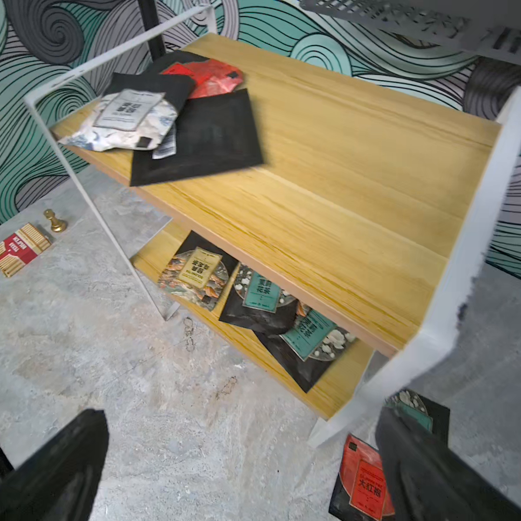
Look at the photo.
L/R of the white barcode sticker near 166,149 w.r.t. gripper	left
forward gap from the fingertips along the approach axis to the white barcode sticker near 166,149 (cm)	15.3
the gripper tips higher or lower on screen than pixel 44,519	higher
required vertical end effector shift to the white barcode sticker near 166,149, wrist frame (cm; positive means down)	-5.9
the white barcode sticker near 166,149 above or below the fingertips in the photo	above
